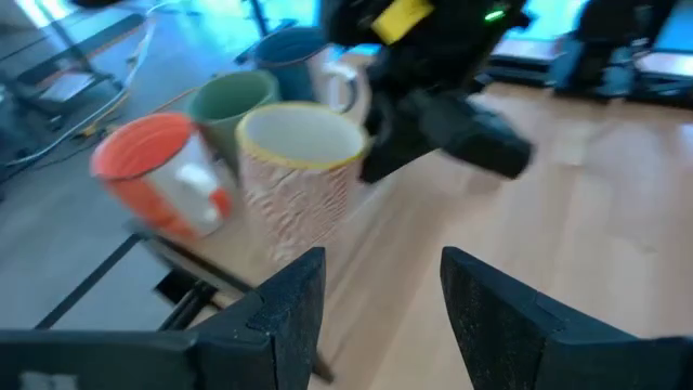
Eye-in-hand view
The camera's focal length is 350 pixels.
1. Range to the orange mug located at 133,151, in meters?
about 0.321 m
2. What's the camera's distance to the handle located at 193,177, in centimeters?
about 28.6 cm
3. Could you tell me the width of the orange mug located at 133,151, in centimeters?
about 8.6 cm
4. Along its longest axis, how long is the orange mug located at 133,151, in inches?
about 4.9 in
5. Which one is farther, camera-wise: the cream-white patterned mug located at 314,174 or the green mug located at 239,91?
the green mug
